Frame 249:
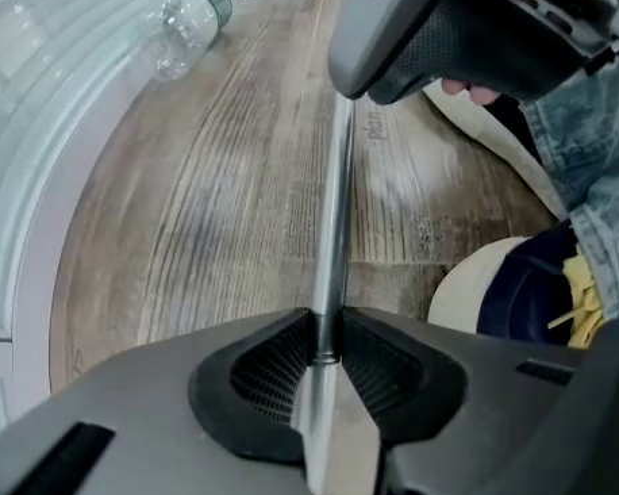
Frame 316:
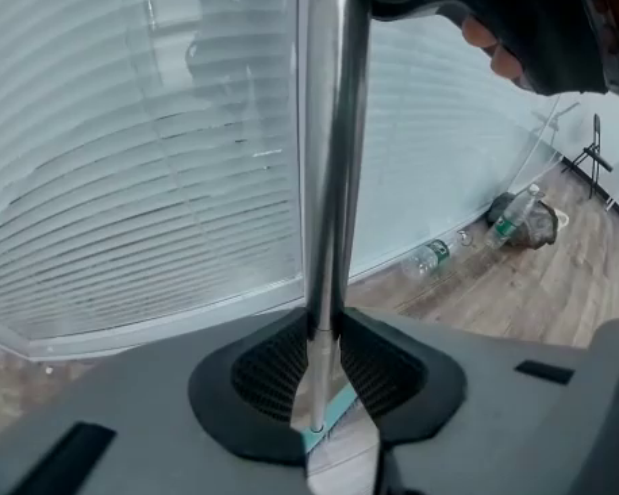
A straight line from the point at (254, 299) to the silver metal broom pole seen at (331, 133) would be 550 mm long.
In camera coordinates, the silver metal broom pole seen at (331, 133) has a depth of 66 mm.
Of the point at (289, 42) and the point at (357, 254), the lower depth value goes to the point at (289, 42).
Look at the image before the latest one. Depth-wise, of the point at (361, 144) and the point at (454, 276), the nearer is the point at (454, 276).
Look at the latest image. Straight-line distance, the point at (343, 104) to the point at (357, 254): 578 mm.
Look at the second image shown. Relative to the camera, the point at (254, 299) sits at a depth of 559 mm.
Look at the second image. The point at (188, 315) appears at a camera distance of 513 mm.
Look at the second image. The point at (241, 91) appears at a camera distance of 180 mm.
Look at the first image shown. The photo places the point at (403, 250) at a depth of 135 mm.
